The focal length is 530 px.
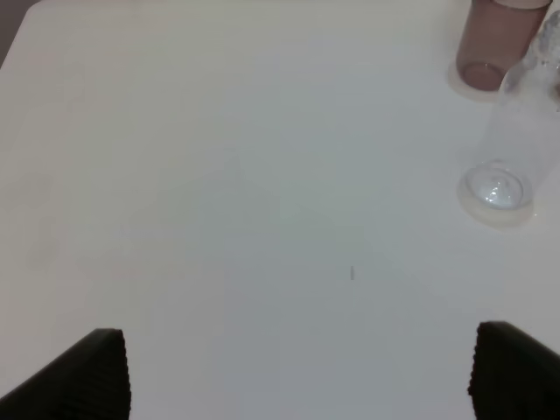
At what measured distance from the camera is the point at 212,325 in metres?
0.373

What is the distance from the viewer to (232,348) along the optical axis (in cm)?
36.3

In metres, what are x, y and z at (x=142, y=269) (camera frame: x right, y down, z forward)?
(-0.103, 0.048, 0.401)

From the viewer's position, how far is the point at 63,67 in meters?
0.556

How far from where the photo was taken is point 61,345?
14.28 inches

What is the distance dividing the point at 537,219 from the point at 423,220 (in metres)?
0.094

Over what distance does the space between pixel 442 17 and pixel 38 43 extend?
457 mm

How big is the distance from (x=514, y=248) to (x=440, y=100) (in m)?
0.180

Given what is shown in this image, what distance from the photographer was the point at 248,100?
0.529 m

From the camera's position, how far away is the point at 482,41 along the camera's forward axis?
50.1 cm

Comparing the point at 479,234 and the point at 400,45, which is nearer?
the point at 479,234

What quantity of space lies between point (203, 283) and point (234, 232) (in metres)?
0.052

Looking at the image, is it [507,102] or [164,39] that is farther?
[164,39]

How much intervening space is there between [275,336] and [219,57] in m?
0.329

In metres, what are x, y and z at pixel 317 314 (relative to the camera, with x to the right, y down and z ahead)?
(0.027, 0.077, 0.380)

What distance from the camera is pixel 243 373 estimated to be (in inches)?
13.87

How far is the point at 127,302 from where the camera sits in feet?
1.260

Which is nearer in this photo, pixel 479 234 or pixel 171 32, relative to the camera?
pixel 479 234

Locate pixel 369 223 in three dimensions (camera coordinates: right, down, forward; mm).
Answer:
(74, 14, 433)

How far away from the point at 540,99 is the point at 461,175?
11.2cm

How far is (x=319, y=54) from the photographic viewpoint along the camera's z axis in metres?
0.579
